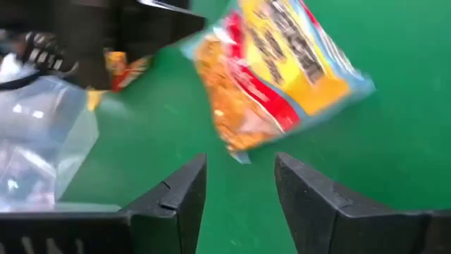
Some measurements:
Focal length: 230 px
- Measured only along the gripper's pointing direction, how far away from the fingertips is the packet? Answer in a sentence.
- Counting only the direction the gripper points, the packet is ahead of the jaw tips by 7.3 cm.
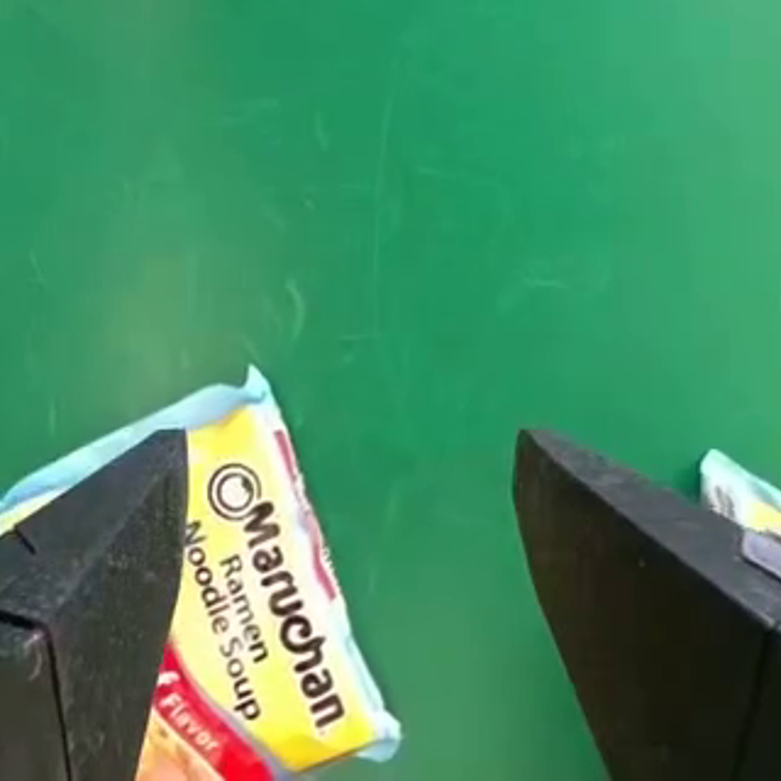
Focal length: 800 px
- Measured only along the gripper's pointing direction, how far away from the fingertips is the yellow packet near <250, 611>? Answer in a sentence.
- Counting only the direction the gripper points, the yellow packet near <250, 611> is ahead of the jaw tips by 12.8 cm.
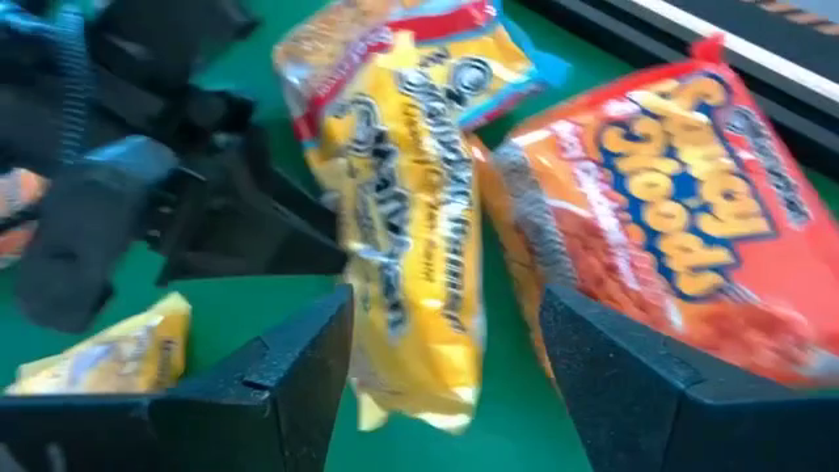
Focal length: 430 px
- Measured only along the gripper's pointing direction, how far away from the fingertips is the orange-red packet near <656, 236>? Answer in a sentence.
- Counting only the direction the gripper points, the orange-red packet near <656, 236> is ahead of the jaw tips by 5.0 cm.
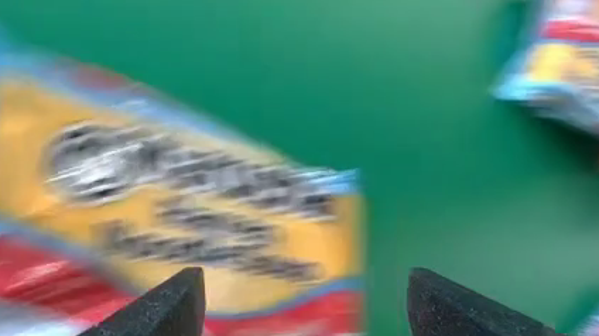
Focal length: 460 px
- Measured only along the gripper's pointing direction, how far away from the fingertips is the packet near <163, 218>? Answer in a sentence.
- Counting only the direction the gripper points, the packet near <163, 218> is ahead of the jaw tips by 4.7 cm.
